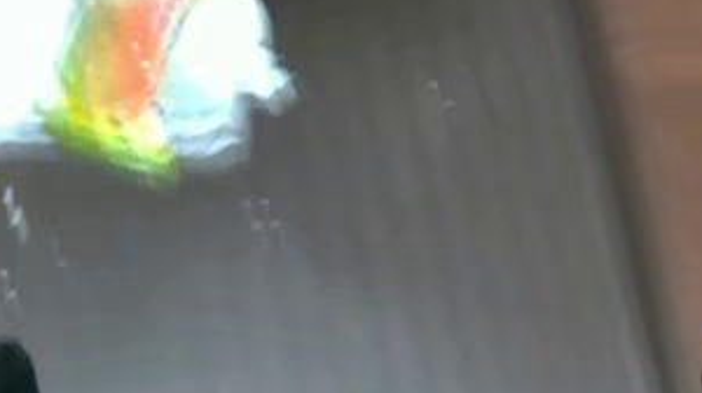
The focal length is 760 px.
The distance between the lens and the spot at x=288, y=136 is 32 cm.
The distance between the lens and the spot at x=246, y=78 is 31 cm.
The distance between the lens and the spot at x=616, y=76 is 36 cm.
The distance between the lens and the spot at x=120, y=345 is 30 cm.
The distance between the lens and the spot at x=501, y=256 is 34 cm.
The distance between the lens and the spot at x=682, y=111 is 37 cm.
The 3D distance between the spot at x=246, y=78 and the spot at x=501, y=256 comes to 14 cm.
